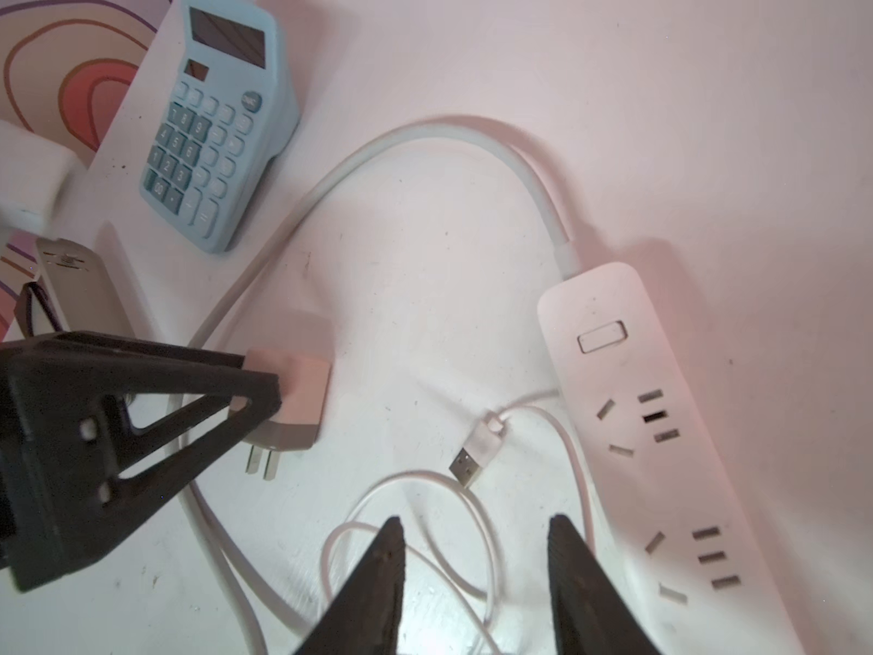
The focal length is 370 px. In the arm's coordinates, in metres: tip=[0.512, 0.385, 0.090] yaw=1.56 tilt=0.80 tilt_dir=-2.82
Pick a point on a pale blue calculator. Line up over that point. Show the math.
Pale blue calculator: pixel (211, 131)
Going straight down, the gripper lands at: (531, 499)
Error right in the image ≈ -0.203 m
Error up in the image ≈ 0.207 m
Image right, in the arm's axes = (cos(yaw), sin(yaw)) = (cos(1.56), sin(1.56)) = (0.011, 1.000)
Image up, in the arm's axes = (-sin(yaw), cos(yaw)) = (-1.000, 0.011)
Move = error right × image right + error up × image up = -0.203 × (0.011, 1.000) + 0.207 × (-1.000, 0.011) = (-0.209, -0.201) m
Target = tip + move = (0.512, 0.385) + (-0.209, -0.201) = (0.303, 0.184) m
Length of the move = √((-0.209)² + (-0.201)²) = 0.290 m
Lined up already (within 0.02 m)? 0.290 ≥ 0.02, so no
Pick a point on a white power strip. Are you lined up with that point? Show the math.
White power strip: pixel (643, 430)
Going straight down, the gripper lands at: (531, 499)
Error right in the image ≈ 0.045 m
Error up in the image ≈ 0.025 m
Image right, in the arm's axes = (cos(yaw), sin(yaw)) = (cos(1.56), sin(1.56)) = (0.011, 1.000)
Image up, in the arm's axes = (-sin(yaw), cos(yaw)) = (-1.000, 0.011)
Move = error right × image right + error up × image up = 0.045 × (0.011, 1.000) + 0.025 × (-1.000, 0.011) = (-0.025, 0.045) m
Target = tip + move = (0.512, 0.385) + (-0.025, 0.045) = (0.487, 0.430) m
Length of the move = √((-0.025)² + 0.045²) = 0.051 m
Lined up (within 0.02 m)? 0.051 ≥ 0.02, so no
